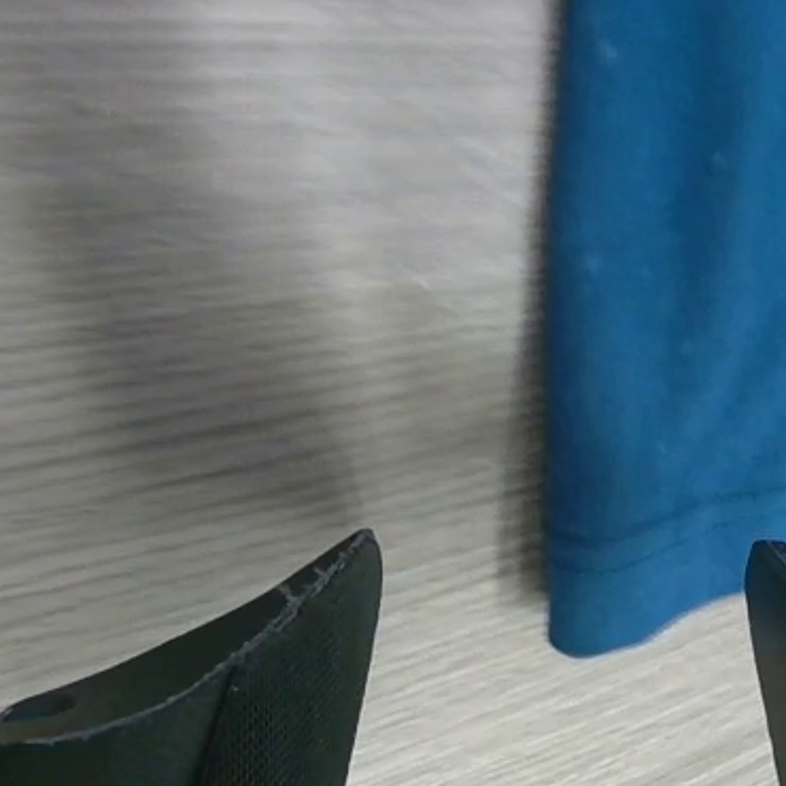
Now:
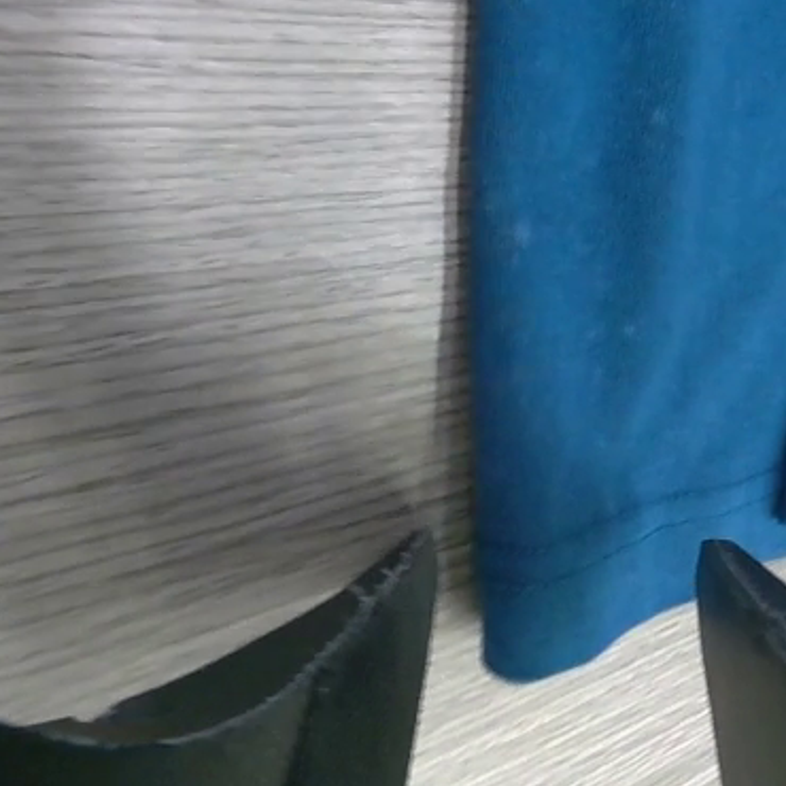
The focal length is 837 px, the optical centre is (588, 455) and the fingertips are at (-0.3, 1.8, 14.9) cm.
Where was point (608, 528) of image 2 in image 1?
[665, 525]
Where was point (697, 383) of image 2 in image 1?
[751, 395]
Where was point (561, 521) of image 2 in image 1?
[621, 516]
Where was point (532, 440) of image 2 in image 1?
[595, 444]
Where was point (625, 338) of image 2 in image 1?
[683, 355]
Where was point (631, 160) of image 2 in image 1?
[693, 198]
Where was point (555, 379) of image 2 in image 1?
[618, 390]
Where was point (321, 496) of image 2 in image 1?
[411, 486]
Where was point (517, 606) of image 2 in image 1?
[578, 590]
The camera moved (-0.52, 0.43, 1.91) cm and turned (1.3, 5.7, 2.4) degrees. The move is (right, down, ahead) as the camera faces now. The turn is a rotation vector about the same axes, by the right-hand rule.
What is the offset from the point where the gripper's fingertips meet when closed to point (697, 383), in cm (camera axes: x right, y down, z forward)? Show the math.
Same point in image 1: (751, 395)
Lens distortion: small
With the camera's turn undone = (751, 395) rotated by (-1.3, -5.7, -2.4) degrees = (664, 410)
Parallax in x = 664 - 697 = -33 px
Pixels from centre = 664 - 588 = 76 px
Depth = (focal length * move right - pixels from centre * move ahead) / parallax = (837 * (-0.52) - 76 * 1.91) / (-33) = (-435.24 - 145.16) / (-33) = -580.4 / (-33) = 17.6 cm
Right of the camera = (x - centre x) * depth / focal length = (697 - 588) * 17.6 / 837 = 2.3 cm
Down from the camera = (y - centre y) * depth / focal length = (383 - 455) * 17.6 / 837 = -1.5 cm
Offset = (right, down, depth) - fingertips = (2.3, -1.5, 17.6) - (-0.3, 1.8, 14.9) = (2.6, -3.3, 2.7) cm
If I closed now, would that point be between the fingertips? no
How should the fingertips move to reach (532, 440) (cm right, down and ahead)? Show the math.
Same point in image 1: (595, 444)
Lens distortion: small
With the camera's turn undone = (595, 444) rotated by (-1.3, -5.7, -2.4) degrees = (511, 464)
Parallax in y = 464 - 440 = 24 px
Pixels from centre = 464 - 455 = 9 px
Depth = (focal length * move down - pixels from centre * move ahead) / parallax = (837 * 0.43 - 9 * 1.91) / 24 = (359.91 - 17.19) / 24 = 342.72 / 24 = 14.3 cm
Right of the camera = (x - centre x) * depth / focal length = (532 - 588) * 14.3 / 837 = -1.0 cm
Down from the camera = (y - centre y) * depth / focal length = (440 - 455) * 14.3 / 837 = -0.3 cm
Offset = (right, down, depth) - fingertips = (-1.0, -0.3, 14.3) - (-0.3, 1.8, 14.9) = (-0.7, -2.1, -0.6) cm
If I closed now, would that point be between the fingertips? maybe
